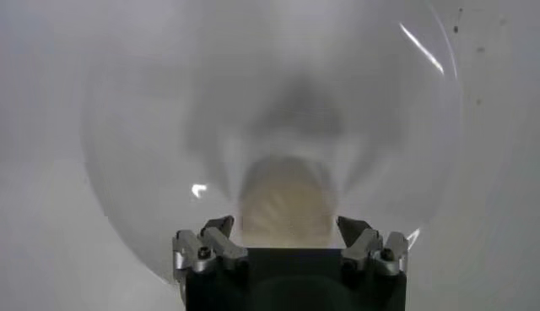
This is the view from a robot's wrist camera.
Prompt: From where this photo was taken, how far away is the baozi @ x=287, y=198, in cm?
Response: I'd say 24.9 centimeters.

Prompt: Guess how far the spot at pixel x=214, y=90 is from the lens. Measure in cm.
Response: 23.7 centimeters from the camera.

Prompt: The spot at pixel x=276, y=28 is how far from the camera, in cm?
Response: I'd say 23.5 centimeters.

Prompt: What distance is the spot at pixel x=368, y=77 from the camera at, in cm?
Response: The depth is 24.5 centimeters.

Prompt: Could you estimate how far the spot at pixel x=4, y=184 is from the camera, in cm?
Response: Roughly 23.4 centimeters from the viewpoint.

